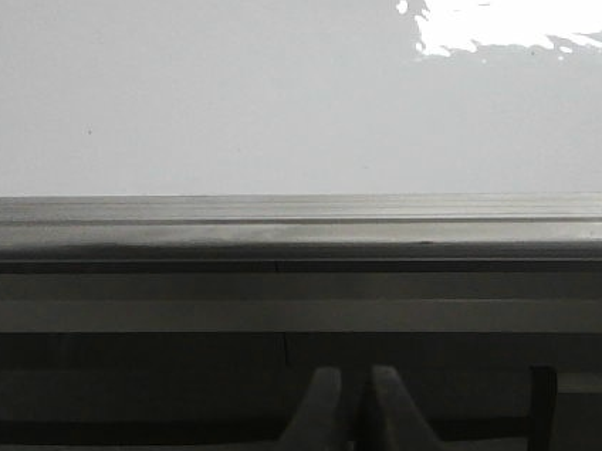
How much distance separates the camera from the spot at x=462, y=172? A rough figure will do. Approximately 25 cm.
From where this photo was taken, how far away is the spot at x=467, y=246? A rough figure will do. Estimated at 24 cm.
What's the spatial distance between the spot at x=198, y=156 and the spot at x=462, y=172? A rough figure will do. Estimated: 10 cm.
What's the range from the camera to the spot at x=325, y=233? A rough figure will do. Roughly 24 cm.
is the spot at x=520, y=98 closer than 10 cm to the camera No
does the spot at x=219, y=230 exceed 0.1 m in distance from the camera Yes
